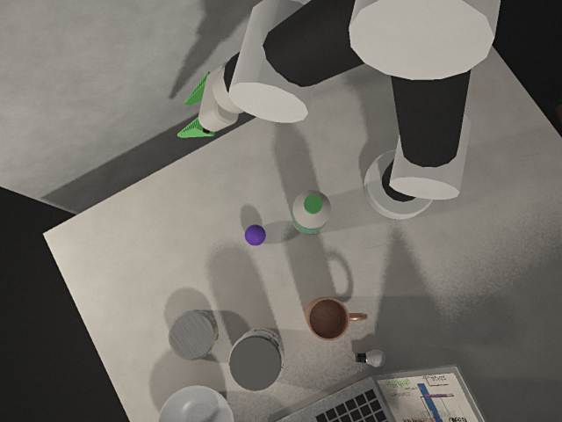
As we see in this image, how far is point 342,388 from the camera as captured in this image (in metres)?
0.744

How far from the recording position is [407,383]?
2.207ft

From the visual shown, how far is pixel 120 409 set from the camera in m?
1.348

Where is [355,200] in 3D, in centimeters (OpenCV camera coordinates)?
(14.4, -2.1, 81.2)

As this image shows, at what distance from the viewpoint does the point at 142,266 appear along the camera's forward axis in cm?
79.5

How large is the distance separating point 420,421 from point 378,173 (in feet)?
1.395

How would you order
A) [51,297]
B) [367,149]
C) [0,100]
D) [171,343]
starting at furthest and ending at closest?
1. [51,297]
2. [367,149]
3. [171,343]
4. [0,100]

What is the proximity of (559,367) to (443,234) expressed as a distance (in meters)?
0.306

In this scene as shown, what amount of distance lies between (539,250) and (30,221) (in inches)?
60.37

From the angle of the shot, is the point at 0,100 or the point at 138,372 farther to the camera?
the point at 138,372

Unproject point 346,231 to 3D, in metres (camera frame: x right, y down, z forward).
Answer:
(0.125, 0.040, 0.800)

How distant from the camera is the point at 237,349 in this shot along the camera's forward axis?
0.648 m

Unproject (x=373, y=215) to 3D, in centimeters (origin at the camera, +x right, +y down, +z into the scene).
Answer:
(17.8, 0.9, 80.5)

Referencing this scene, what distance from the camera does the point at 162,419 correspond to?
70.3 cm

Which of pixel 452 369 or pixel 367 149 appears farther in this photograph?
pixel 367 149

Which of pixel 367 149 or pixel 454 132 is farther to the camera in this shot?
pixel 367 149

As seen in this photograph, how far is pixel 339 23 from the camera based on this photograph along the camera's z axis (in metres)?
0.354

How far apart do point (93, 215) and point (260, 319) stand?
38.2 cm

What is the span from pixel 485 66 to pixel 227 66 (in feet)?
1.943

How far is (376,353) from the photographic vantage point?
2.397 ft

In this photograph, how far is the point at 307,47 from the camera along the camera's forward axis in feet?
1.316

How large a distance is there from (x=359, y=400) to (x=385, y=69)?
1.945ft

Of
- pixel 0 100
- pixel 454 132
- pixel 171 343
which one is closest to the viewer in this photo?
pixel 454 132
